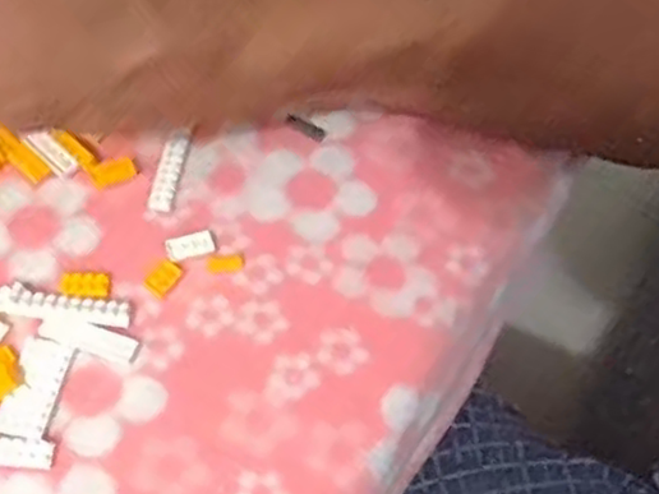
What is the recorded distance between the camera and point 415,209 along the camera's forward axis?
31.1 centimetres

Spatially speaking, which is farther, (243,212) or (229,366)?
(243,212)

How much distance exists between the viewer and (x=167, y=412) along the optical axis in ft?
0.874

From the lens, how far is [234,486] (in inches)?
10.12

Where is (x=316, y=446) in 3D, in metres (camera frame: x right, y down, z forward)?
(-0.004, 0.063, 0.266)

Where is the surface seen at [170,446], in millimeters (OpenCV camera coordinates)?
(-50, 63, 261)

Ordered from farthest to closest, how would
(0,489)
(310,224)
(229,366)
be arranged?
1. (310,224)
2. (229,366)
3. (0,489)

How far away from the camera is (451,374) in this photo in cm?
30.6

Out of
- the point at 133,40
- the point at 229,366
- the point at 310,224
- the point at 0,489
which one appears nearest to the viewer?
the point at 133,40

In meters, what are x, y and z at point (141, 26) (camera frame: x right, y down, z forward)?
(-0.049, -0.057, 0.215)

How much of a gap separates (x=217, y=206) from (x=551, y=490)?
0.297 metres

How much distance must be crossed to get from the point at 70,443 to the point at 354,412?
0.296 ft

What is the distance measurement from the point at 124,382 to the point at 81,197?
7.3 centimetres

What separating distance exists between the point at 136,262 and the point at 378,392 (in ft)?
0.310

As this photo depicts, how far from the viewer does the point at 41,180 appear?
11.86 inches

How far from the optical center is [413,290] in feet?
0.973

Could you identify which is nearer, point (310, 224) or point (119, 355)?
point (119, 355)

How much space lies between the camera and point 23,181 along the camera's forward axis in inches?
11.81

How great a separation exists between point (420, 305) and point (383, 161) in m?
0.059

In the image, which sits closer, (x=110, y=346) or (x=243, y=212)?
(x=110, y=346)

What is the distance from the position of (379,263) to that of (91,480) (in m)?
0.121

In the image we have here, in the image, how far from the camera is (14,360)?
26.5cm

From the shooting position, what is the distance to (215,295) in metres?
0.288
